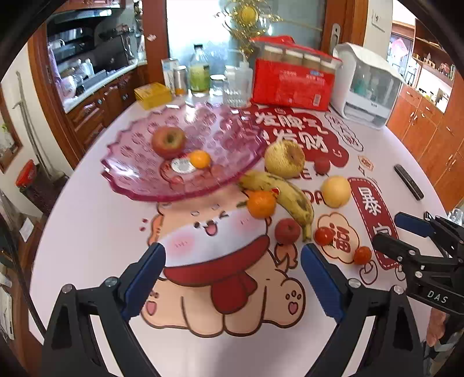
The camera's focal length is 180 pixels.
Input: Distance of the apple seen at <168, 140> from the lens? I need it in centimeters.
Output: 29.1 centimetres
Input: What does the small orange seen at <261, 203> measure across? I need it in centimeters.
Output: 4.0 centimetres
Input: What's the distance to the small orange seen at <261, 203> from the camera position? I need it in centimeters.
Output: 23.2 centimetres
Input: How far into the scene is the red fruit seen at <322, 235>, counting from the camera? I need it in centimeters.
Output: 21.6 centimetres
